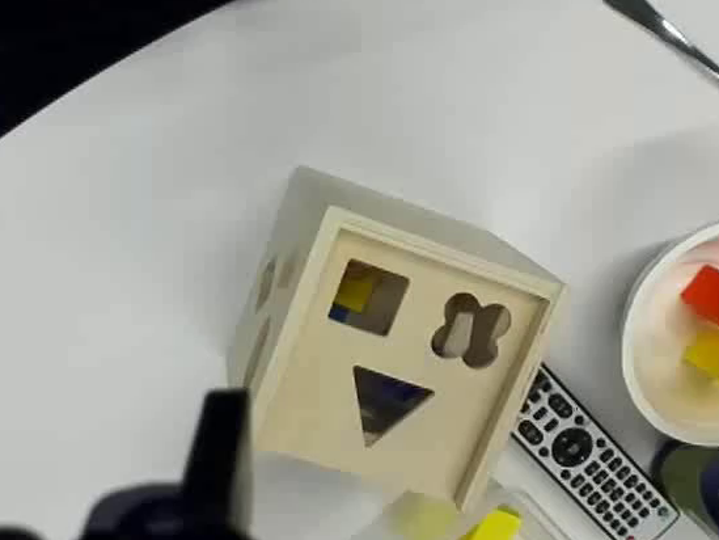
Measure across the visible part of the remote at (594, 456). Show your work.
Actual span ≈ 4.9 cm
Edges: (562, 487), (612, 439)
Span in the image = √((612 - 562)² + (487 - 439)²) = 69 px
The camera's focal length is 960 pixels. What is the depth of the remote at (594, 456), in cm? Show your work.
Depth = focal length × actual span / span in the image = 960 × 4.9 / 69 = 68.2 cm
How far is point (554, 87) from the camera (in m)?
0.618
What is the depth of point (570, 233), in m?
0.649
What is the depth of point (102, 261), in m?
0.605
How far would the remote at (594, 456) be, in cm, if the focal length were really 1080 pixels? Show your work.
Depth = focal length × actual span / span in the image = 1080 × 4.9 / 69 = 76.7 cm
